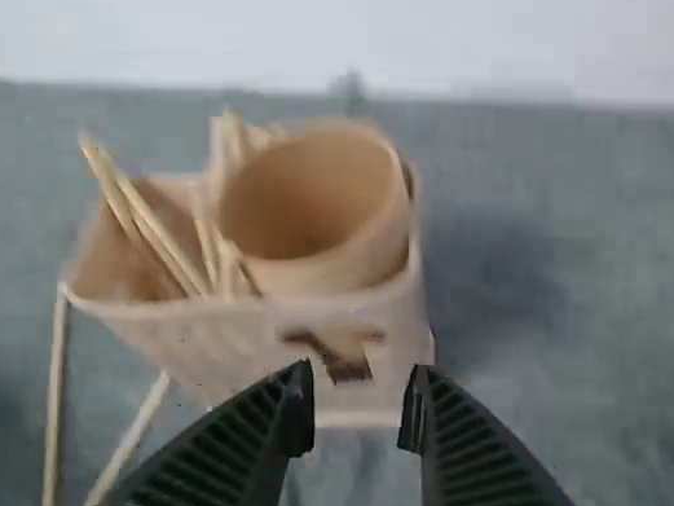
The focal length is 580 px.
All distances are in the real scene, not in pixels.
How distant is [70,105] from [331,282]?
0.466m

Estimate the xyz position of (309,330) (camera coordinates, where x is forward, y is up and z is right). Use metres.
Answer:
(0.245, -0.033, -0.011)

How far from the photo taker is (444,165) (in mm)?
439

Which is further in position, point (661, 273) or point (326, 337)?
point (661, 273)

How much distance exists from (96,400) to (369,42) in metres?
0.338

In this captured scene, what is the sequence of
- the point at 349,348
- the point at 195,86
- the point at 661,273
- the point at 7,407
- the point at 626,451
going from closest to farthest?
the point at 349,348 < the point at 626,451 < the point at 661,273 < the point at 7,407 < the point at 195,86

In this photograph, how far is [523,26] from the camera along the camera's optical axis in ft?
1.400

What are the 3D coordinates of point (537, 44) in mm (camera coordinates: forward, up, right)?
(434, 155, 150)

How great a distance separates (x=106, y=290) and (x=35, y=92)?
427 mm

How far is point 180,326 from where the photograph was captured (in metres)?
0.248

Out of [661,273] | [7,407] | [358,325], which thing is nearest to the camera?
[358,325]

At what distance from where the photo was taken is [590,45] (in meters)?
0.422

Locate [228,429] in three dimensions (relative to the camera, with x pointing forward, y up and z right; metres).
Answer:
(0.100, -0.030, -0.018)

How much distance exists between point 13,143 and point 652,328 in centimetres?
55.6

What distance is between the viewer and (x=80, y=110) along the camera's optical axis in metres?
0.568

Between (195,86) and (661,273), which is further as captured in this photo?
(195,86)

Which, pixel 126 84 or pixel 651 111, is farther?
pixel 126 84

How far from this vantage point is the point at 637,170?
401 millimetres

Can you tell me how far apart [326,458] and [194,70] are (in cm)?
38.8

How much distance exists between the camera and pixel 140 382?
39.0cm

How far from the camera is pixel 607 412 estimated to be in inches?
12.56

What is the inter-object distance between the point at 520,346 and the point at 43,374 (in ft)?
1.048

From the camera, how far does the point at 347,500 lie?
322mm
